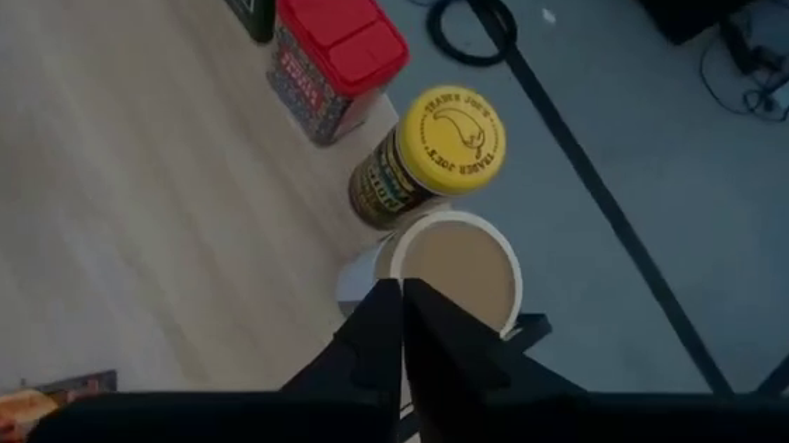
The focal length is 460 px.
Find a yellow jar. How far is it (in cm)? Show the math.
Position in the image: (435, 159)
Endpoints: (392, 131), (463, 194)
Size in pixels = sqrt((463 - 392)^2 + (194 - 131)^2) = 95 px
Actual size: about 4.3 cm
Distance from the camera = focal length * actual size / size in pixels = 460 * 4.3 / 95 = 20.8 cm
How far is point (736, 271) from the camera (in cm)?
153.5
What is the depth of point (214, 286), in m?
0.265
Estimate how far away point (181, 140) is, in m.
0.277
